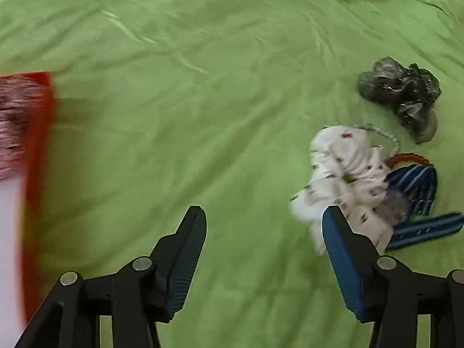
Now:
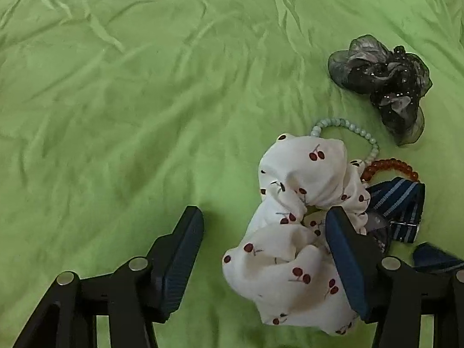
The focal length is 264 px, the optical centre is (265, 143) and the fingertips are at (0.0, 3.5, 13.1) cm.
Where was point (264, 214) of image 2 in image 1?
[318, 176]
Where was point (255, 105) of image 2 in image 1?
[305, 113]
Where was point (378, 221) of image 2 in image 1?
[398, 195]
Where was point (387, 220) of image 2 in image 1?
[407, 195]
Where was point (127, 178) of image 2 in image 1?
[220, 160]
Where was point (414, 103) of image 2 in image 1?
[425, 107]
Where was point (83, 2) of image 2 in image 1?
[165, 38]
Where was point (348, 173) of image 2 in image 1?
[371, 151]
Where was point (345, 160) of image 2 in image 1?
[367, 142]
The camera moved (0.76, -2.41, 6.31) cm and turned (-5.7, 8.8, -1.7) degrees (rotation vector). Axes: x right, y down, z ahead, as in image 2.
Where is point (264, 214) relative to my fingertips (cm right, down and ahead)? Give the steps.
Match in image 1: (318, 176)
Lens distortion: small
Corrected for the turn = (318, 176) rotated by (5.7, -8.8, 1.7) degrees = (276, 150)
Parallax in y = 150 - 214 = -64 px
Pixels from centre = 150 - 143 = 7 px
Depth = (focal length * move down - pixels from centre * move ahead) / parallax = (264 * (-2.41) - 7 * 6.31) / (-64) = (-636.24 - 44.17) / (-64) = -680.41 / (-64) = 10.6 cm
Right of the camera = (x - centre x) * depth / focal length = (264 - 265) * 10.6 / 264 = 0.0 cm
Down from the camera = (y - centre y) * depth / focal length = (214 - 143) * 10.6 / 264 = 2.9 cm
From the fingertips = (right, down, depth) - fingertips = (0.0, 2.9, 10.6) - (0.0, 3.5, 13.1) = (0.0, -0.6, -2.5) cm
Would closing now pinch that exact spot? maybe
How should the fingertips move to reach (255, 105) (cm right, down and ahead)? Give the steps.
Match in image 1: (305, 113)
Lens distortion: small
Corrected for the turn = (305, 113) rotated by (5.7, -8.8, 1.7) degrees = (266, 87)
Parallax in y = 87 - 105 = -18 px
Pixels from centre = 87 - 143 = -56 px
Depth = (focal length * move down - pixels from centre * move ahead) / parallax = (264 * (-2.41) - (-56) * 6.31) / (-18) = (-636.24 - (-353.36)) / (-18) = -282.88 / (-18) = 15.7 cm
Right of the camera = (x - centre x) * depth / focal length = (255 - 265) * 15.7 / 264 = -0.6 cm
Down from the camera = (y - centre y) * depth / focal length = (105 - 143) * 15.7 / 264 = -2.3 cm
From the fingertips = (right, down, depth) - fingertips = (-0.6, -2.3, 15.7) - (0.0, 3.5, 13.1) = (-0.6, -5.8, 2.6) cm
Would closing now pinch that exact spot? no
